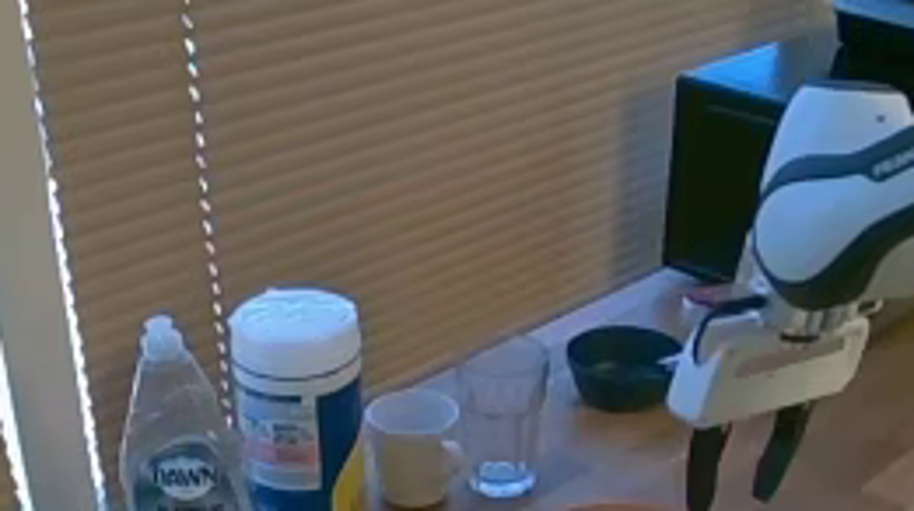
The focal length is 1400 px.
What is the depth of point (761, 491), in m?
1.18
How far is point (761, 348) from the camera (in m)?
1.05
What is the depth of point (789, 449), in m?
1.15
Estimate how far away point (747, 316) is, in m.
1.04
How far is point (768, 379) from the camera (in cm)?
107.1
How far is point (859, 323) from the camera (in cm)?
110.1
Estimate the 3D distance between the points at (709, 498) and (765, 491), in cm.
8.8
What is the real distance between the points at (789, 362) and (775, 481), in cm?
12.3
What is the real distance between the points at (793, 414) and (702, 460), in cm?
10.0
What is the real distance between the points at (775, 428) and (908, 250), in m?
0.27
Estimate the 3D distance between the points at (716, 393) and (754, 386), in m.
0.05
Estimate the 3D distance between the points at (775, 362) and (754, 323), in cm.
4.4
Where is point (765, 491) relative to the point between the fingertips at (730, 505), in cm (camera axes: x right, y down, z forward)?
3.3, -1.1, 1.8
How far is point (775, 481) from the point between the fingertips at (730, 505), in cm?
4.5
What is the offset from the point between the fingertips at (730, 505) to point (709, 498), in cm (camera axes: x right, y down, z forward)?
-2.7, -0.7, -4.6
